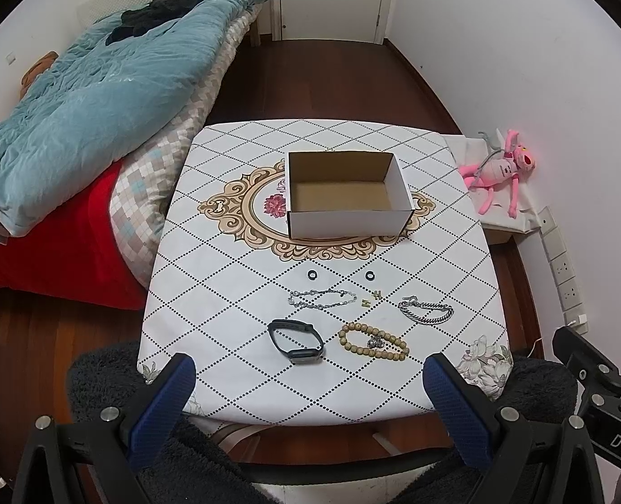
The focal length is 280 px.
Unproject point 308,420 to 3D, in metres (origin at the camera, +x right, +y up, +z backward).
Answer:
(-0.002, -0.212, -0.303)

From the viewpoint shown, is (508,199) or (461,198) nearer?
(461,198)

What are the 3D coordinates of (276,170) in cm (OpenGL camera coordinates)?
(-6.1, 14.9, -48.5)

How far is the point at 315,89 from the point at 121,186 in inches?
51.42

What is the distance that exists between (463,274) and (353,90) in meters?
1.399

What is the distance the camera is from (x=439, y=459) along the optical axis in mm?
294

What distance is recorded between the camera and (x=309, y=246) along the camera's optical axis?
0.414 m

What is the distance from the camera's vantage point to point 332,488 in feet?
0.881

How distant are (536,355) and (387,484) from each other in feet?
2.714

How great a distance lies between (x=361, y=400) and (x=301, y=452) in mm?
472

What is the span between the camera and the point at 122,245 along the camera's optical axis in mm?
422

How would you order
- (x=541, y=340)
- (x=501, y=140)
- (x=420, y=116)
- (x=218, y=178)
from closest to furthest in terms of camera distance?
(x=218, y=178) < (x=541, y=340) < (x=501, y=140) < (x=420, y=116)

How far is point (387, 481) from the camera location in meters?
0.273

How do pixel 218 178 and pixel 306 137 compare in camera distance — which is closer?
pixel 218 178

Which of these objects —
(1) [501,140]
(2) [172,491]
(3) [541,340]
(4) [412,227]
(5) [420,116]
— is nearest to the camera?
(2) [172,491]

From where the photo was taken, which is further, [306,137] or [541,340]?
[541,340]

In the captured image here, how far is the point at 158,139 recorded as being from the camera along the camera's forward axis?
499 mm

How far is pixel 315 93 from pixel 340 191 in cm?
119.1

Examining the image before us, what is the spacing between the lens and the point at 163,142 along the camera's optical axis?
0.504 metres

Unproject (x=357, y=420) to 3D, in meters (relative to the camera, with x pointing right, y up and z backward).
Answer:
(0.062, -0.215, -0.305)

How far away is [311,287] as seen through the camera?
385 mm

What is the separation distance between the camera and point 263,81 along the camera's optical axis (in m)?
1.422

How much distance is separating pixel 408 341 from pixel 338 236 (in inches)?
7.36
